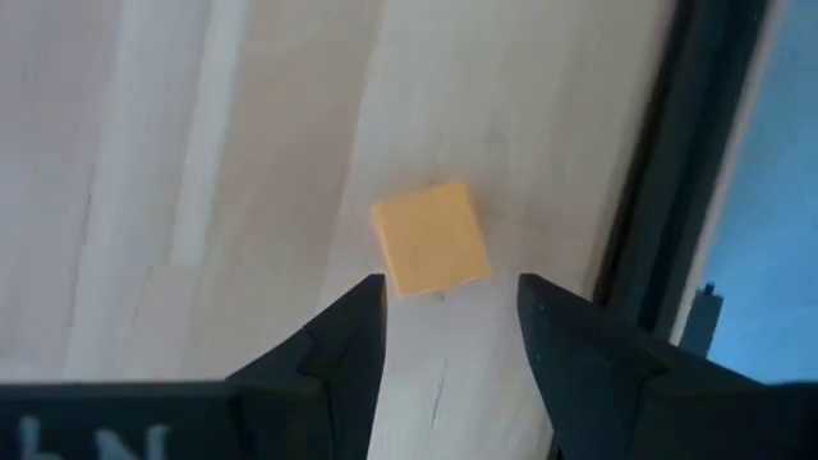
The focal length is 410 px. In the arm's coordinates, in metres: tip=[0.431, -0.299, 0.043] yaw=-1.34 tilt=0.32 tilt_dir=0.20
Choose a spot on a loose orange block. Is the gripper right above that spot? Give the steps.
Loose orange block: at (430, 239)
Spot straight below the gripper: (440, 288)
Error right in the picture ≈ -0.003 m
Error up in the picture ≈ 0.015 m
Picture right, in the arm's axes = (cos(yaw), sin(yaw)) = (cos(-1.34), sin(-1.34)) = (0.229, -0.973)
Picture up, in the arm's axes = (-sin(yaw), cos(yaw)) = (0.973, 0.229)
Move = error right × picture right + error up × picture up = -0.003 × (0.229, -0.973) + 0.015 × (0.973, 0.229) = (0.014, 0.006) m
Goal = tip + move = (0.431, -0.299) + (0.014, 0.006) = (0.445, -0.293) m
Distance to move = √(0.014² + 0.006²) = 0.015 m
Lined up (within 0.02 m)? 0.015 < 0.02, so yes
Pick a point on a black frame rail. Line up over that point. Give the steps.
Black frame rail: at (649, 192)
Spot straight below the gripper: (440, 288)
Error right in the picture ≈ 0.074 m
Error up in the picture ≈ 0.031 m
Picture right, in the arm's axes = (cos(yaw), sin(yaw)) = (cos(-1.34), sin(-1.34)) = (0.229, -0.973)
Picture up, in the arm's axes = (-sin(yaw), cos(yaw)) = (0.973, 0.229)
Move = error right × picture right + error up × picture up = 0.074 × (0.229, -0.973) + 0.031 × (0.973, 0.229) = (0.047, -0.065) m
Goal = tip + move = (0.431, -0.299) + (0.047, -0.065) = (0.478, -0.364) m
Distance to move = √(0.047² + (-0.065)²) = 0.080 m
Already lined up (within 0.02 m)? 0.080 ≥ 0.02, so no
